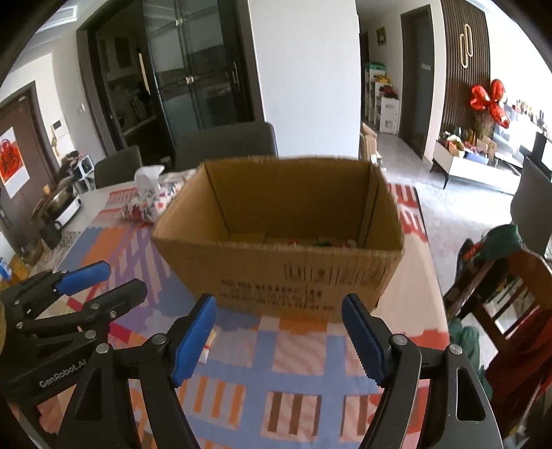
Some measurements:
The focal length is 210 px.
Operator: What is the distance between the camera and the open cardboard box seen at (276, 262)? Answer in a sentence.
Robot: The open cardboard box seen at (276, 262) sits about 165 millimetres away.
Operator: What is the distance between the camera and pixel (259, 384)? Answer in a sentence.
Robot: Pixel (259, 384) sits about 205 millimetres away.
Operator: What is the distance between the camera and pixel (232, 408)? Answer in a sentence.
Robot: Pixel (232, 408) sits about 183 millimetres away.
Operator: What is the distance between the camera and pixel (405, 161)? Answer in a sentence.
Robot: Pixel (405, 161) sits about 2080 millimetres away.
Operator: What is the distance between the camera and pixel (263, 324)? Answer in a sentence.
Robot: Pixel (263, 324) sits about 261 millimetres away.
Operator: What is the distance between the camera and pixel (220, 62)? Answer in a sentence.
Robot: Pixel (220, 62) sits about 979 millimetres away.
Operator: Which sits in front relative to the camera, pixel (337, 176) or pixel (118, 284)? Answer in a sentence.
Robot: Pixel (337, 176) is closer to the camera.
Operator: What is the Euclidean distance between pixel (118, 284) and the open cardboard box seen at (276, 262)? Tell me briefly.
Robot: ~363 millimetres
